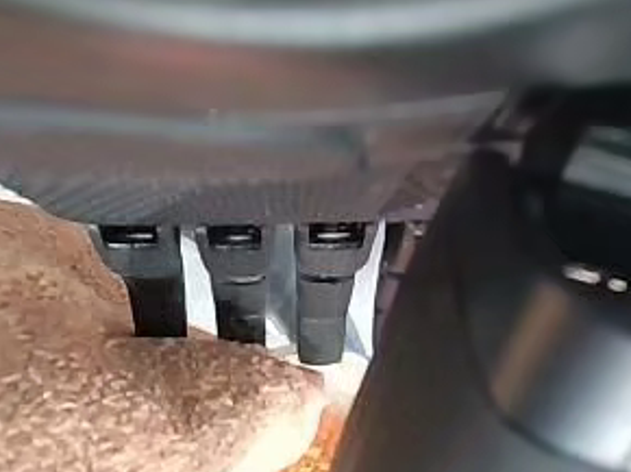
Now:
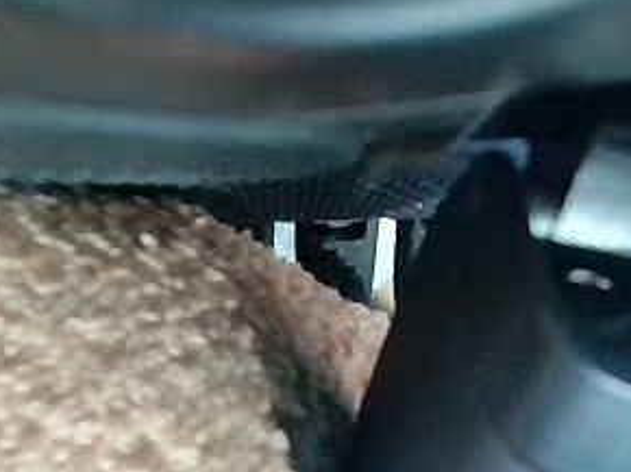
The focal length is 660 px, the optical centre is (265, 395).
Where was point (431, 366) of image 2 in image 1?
on the gripper
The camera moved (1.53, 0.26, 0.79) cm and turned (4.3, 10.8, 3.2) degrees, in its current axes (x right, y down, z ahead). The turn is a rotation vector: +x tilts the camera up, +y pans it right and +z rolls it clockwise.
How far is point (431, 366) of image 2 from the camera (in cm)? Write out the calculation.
In image 1: it moves with the camera, so can't triangulate
Depth ~ 6.1 cm
